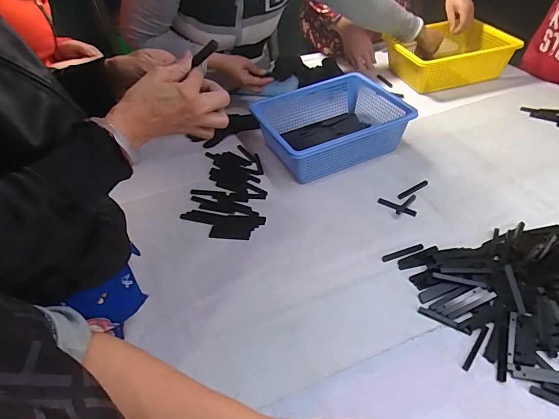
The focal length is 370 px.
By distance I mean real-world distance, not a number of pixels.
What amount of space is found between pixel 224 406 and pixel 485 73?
1185 millimetres

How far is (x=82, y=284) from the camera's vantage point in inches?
18.25

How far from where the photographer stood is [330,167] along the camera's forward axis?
817 millimetres

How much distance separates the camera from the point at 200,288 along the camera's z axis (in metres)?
0.635

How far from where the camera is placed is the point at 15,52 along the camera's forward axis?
41.1 centimetres

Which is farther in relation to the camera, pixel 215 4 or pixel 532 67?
pixel 532 67

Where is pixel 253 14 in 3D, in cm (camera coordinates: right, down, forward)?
(-6.3, -48.2, 92.4)

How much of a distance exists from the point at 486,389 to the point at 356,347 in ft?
0.559

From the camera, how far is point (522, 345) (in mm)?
513

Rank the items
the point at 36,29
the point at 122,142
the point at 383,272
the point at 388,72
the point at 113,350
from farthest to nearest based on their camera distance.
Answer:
the point at 388,72 > the point at 36,29 > the point at 383,272 > the point at 122,142 > the point at 113,350

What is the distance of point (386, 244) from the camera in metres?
0.671

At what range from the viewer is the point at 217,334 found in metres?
0.572

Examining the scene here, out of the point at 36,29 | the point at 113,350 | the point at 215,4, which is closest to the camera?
the point at 113,350

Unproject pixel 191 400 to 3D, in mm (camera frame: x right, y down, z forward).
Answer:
(-68, 147, 288)

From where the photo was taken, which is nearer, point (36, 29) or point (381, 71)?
point (36, 29)

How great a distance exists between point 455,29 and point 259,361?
1160 mm

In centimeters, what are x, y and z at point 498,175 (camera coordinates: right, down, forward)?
(46.1, -7.1, 78.9)

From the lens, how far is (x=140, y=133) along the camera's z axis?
406 mm

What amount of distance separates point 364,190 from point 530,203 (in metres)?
0.313

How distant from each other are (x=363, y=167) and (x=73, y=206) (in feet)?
2.064

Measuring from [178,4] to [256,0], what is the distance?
7.55 inches

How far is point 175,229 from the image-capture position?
0.741 meters

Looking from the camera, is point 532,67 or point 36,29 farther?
point 532,67
